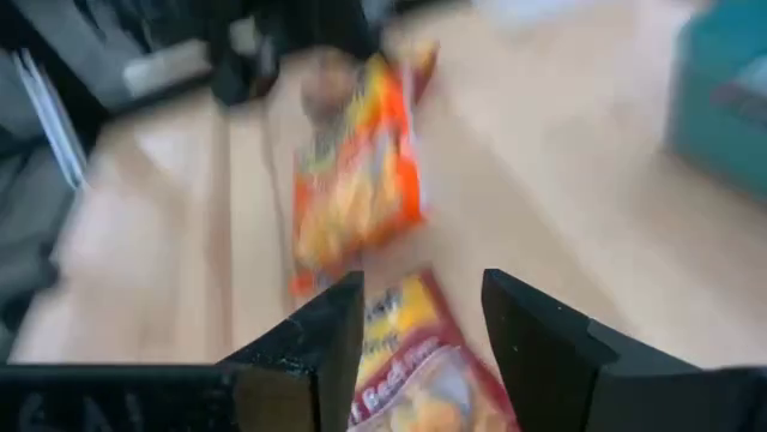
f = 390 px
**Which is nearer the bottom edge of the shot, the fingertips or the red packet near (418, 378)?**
The red packet near (418, 378) is nearer the bottom of the shot than the fingertips.

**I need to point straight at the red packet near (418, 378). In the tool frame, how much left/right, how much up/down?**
Go 0.7 cm to the right and 9.3 cm down.

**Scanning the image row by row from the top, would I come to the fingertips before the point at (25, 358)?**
Yes.

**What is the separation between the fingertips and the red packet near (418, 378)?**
That's about 11.3 cm.

